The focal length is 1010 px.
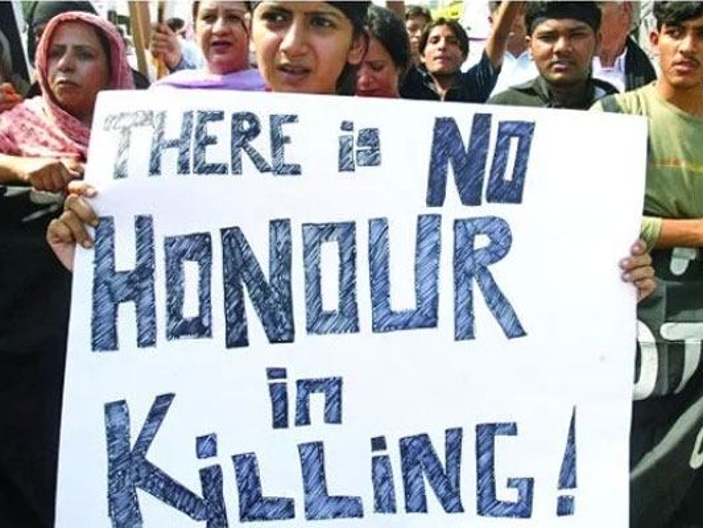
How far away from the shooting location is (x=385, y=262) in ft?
6.39

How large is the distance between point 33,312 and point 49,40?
2.33 feet

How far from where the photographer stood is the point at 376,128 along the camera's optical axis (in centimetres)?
196

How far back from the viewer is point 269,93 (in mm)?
1987

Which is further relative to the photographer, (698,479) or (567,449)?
(698,479)

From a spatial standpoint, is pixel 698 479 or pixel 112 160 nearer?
pixel 112 160

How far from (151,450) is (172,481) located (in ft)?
0.23

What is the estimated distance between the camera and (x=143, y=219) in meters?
1.93

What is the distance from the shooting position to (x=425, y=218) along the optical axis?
1.95m

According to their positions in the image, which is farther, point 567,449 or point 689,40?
point 689,40

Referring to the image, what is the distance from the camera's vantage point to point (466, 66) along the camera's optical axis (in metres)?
4.72

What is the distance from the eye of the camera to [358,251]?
1946mm

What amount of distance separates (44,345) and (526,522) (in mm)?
1114

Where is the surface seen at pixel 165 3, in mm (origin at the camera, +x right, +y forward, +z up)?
(-836, 4558, 1171)

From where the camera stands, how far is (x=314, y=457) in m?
1.94

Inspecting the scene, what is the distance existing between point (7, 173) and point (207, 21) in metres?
1.06

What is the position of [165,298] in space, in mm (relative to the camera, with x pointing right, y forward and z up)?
(-354, 1933, -67)

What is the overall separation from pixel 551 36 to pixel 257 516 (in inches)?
66.5

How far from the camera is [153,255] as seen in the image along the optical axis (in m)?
1.93

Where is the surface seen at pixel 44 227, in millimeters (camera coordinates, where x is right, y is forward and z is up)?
(-681, 2252, 80)

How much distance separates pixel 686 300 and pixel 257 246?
96 centimetres
